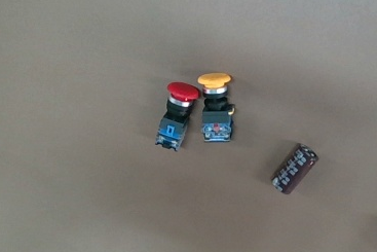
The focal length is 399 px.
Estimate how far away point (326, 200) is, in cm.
53.4
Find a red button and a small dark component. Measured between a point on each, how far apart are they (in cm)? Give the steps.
Red button: pixel (176, 113), depth: about 47.5 cm
Small dark component: pixel (295, 168), depth: about 49.1 cm
Offset in the image plane: about 15.9 cm
Depth offset = 49.1 - 47.5 = 1.6 cm
Total distance = sqrt(offset in the image plane^2 + depth offset^2) = sqrt(15.9^2 + 1.6^2) = 16.0 cm
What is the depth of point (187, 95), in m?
0.463
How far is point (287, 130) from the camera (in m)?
0.504
